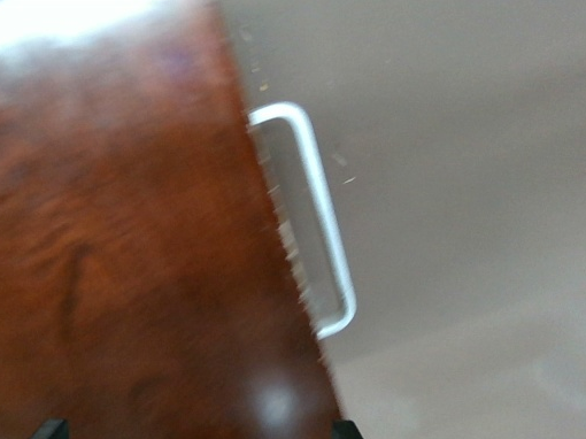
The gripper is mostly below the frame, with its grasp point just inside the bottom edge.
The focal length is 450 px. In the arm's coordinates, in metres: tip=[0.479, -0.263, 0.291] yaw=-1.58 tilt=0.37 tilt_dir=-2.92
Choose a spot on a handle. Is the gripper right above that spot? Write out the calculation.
Handle: pixel (290, 113)
Going straight down, the gripper lands at: (195, 308)
Error right in the image ~ 0.096 m
Error up in the image ~ 0.073 m
Image right, in the arm's axes = (cos(yaw), sin(yaw)) = (cos(-1.58), sin(-1.58)) = (-0.009, -1.000)
Image up, in the arm's axes = (-sin(yaw), cos(yaw)) = (1.000, -0.009)
Move = error right * image right + error up * image up = 0.096 * (-0.009, -1.000) + 0.073 * (1.000, -0.009) = (0.072, -0.097) m
New position = tip + move = (0.479, -0.263) + (0.072, -0.097) = (0.551, -0.360) m
Length of the move = sqrt(0.072**2 + (-0.097)**2) = 0.121 m
Lined up (within 0.02 m)? 0.121 >= 0.02, so no
